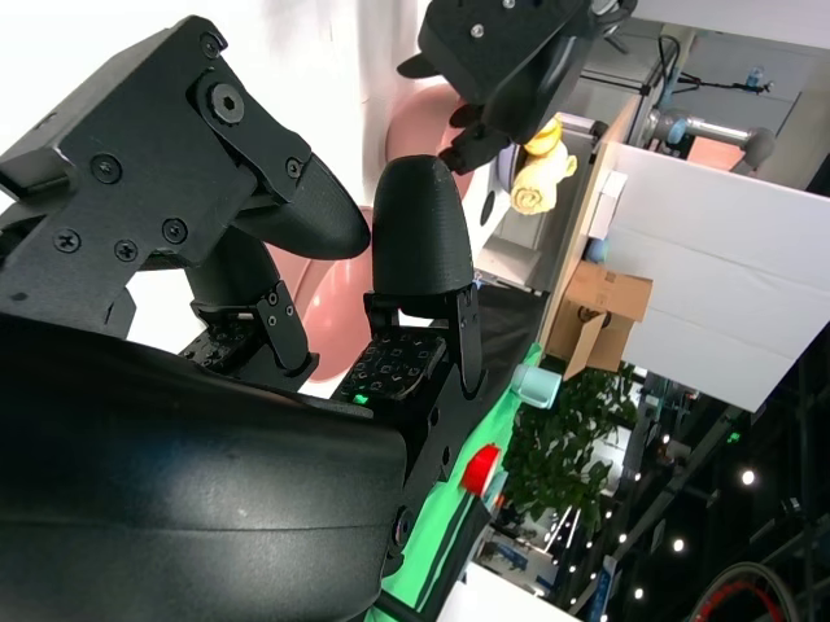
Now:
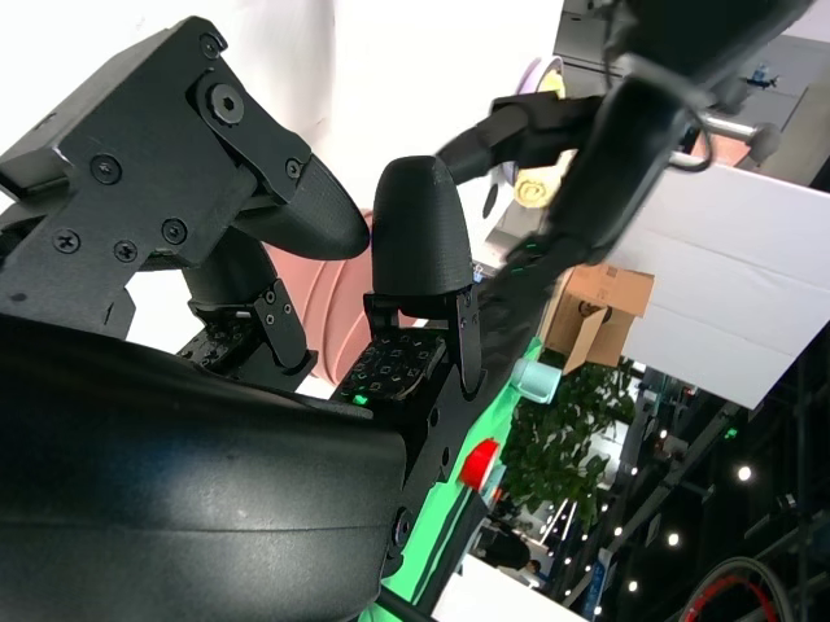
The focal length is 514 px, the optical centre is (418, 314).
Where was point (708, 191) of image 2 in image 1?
[705, 196]
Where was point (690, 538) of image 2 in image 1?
[695, 544]
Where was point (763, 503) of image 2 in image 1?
[767, 507]
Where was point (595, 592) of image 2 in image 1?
[601, 600]
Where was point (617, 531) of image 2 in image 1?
[622, 538]
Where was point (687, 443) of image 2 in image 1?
[690, 448]
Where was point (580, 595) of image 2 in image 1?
[586, 603]
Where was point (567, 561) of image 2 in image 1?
[572, 569]
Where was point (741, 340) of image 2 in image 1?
[740, 343]
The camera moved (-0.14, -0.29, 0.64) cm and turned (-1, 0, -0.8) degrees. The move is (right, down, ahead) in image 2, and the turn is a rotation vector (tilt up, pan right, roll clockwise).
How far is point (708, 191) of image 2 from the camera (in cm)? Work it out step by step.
Same point in image 1: (705, 196)
Lens distortion: small
Corrected for the turn = (705, 196) rotated by (1, 0, 0.8) degrees = (708, 191)
Parallax in x = 708 - 708 = 0 px, too small to triangulate
Depth ~ 162.1 cm
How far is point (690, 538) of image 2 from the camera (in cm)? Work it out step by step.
Same point in image 1: (695, 544)
Lens distortion: small
Corrected for the turn = (695, 544) rotated by (1, 0, 0.8) degrees = (690, 537)
Parallax in y = 537 - 538 = -1 px, too small to triangulate
Depth ~ 414.0 cm
